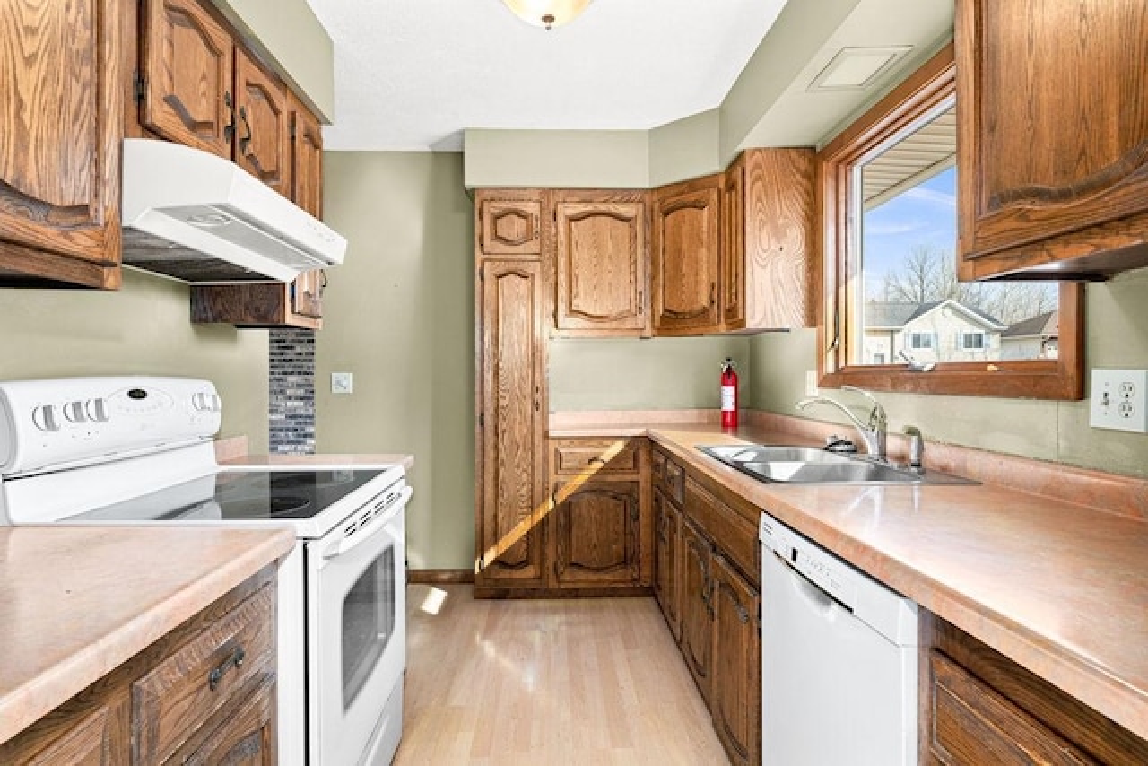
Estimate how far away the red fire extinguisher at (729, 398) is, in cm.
332.6
